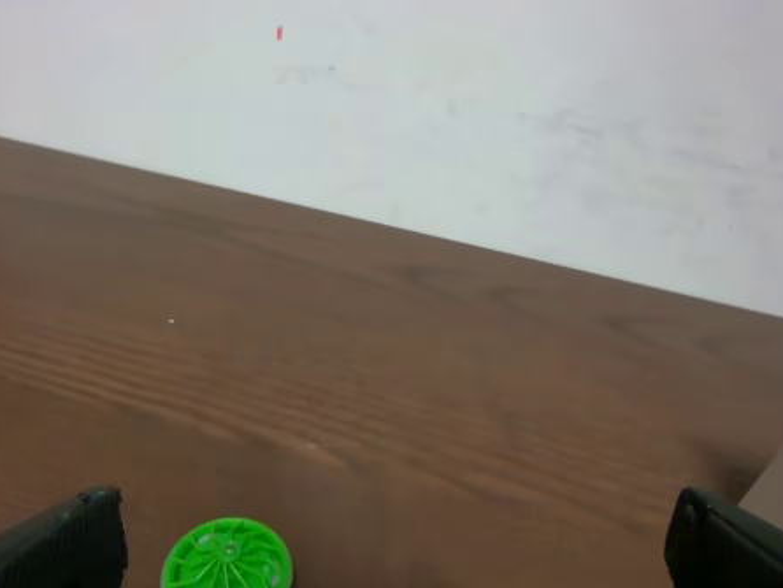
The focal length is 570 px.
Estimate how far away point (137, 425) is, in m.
0.319
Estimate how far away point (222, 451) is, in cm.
31.4
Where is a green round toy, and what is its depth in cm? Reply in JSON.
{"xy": [227, 569], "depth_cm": 23.0}
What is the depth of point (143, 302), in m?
0.419
